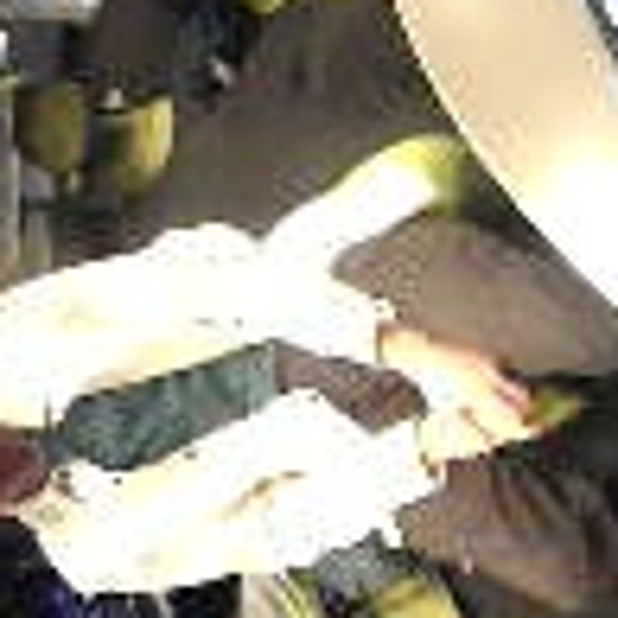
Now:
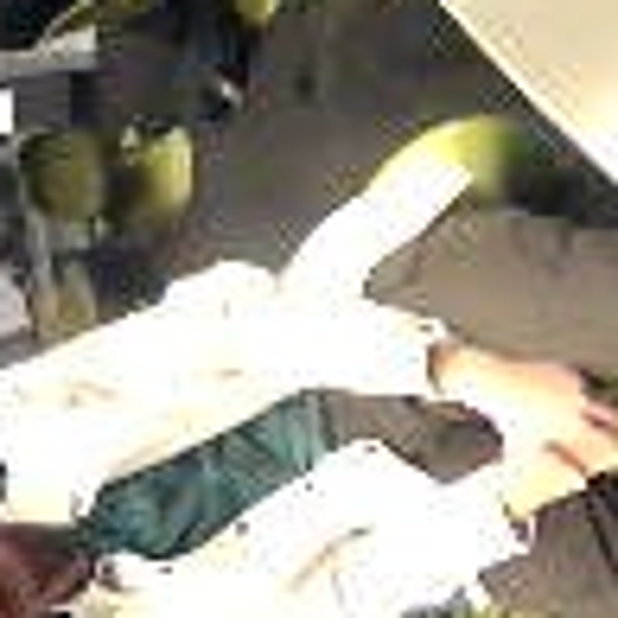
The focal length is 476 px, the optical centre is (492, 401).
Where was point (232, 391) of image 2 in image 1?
[202, 335]
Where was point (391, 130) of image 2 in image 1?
[368, 136]
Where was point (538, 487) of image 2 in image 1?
[451, 443]
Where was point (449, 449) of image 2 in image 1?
[381, 406]
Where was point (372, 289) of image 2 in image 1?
[337, 269]
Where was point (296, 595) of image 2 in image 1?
[228, 523]
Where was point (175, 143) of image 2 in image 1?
[158, 112]
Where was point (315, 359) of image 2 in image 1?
[279, 319]
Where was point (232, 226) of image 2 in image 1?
[195, 202]
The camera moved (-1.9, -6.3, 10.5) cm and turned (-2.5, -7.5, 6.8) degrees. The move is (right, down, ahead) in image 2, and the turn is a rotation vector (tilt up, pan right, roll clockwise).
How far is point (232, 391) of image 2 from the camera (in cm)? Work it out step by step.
Match in image 1: (202, 335)
Lens distortion: too large to triangulate
Depth ~ 48.3 cm
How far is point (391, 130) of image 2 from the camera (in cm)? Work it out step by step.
Match in image 1: (368, 136)
Lens distortion: too large to triangulate
Depth ~ 112.7 cm
